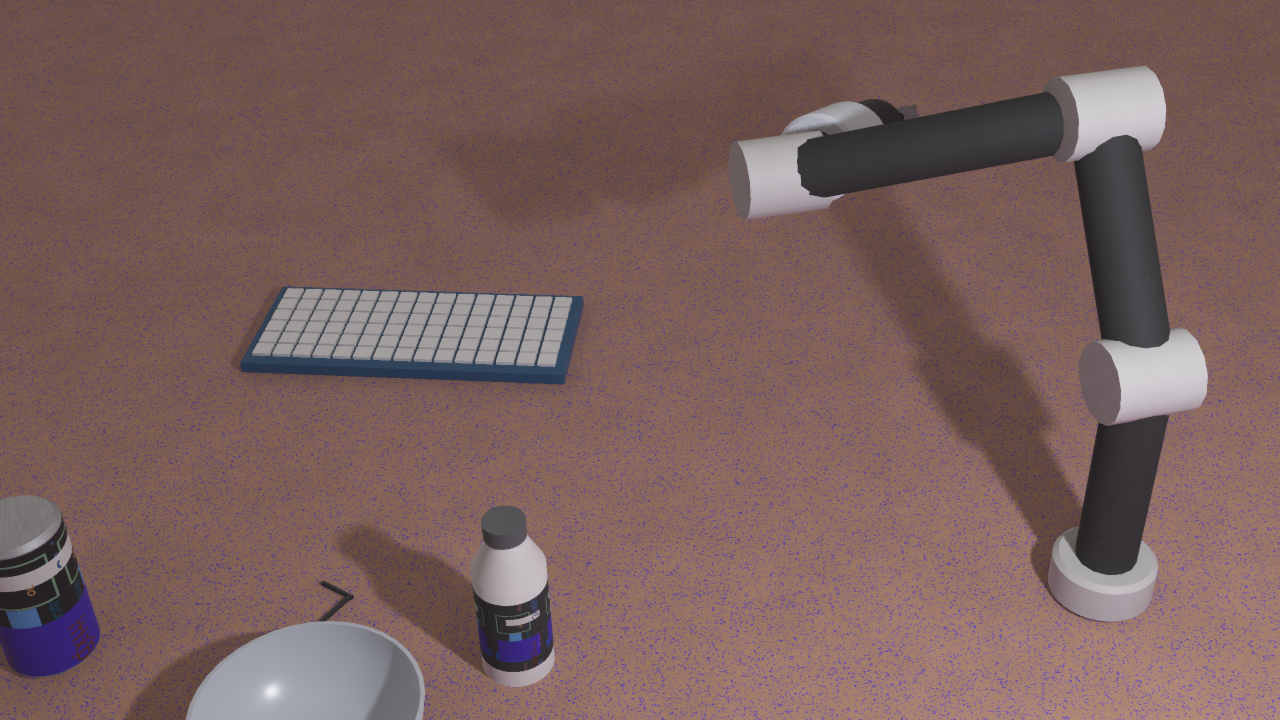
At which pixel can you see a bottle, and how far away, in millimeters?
(512, 601), 1005 millimeters

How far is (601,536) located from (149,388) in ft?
1.540

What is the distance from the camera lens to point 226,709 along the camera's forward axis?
100.6 cm

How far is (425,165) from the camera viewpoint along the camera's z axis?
5.587ft

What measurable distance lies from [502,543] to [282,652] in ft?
0.598

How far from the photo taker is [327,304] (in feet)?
4.714

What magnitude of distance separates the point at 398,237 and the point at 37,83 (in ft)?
2.188

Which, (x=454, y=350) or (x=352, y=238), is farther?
(x=352, y=238)

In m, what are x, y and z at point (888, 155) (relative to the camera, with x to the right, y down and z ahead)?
(0.172, -0.141, 1.031)

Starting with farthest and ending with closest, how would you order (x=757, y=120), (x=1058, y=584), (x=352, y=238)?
(x=757, y=120)
(x=352, y=238)
(x=1058, y=584)

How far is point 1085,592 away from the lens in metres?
1.074

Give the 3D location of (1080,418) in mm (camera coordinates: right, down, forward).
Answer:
(380, 50, 1284)

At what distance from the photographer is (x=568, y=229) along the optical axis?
1575 millimetres

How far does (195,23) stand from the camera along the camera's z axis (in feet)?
6.789

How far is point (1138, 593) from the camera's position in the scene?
3.512 feet

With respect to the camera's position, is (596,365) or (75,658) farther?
(596,365)

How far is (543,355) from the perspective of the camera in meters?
1.356

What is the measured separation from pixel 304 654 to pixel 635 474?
0.325 meters
